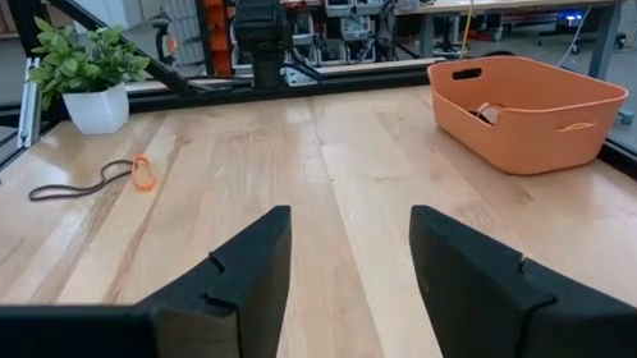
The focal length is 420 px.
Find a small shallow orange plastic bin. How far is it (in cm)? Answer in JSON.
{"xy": [544, 137], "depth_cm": 40.4}
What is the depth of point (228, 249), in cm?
7.8
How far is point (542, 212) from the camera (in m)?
0.373
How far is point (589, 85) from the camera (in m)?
0.465
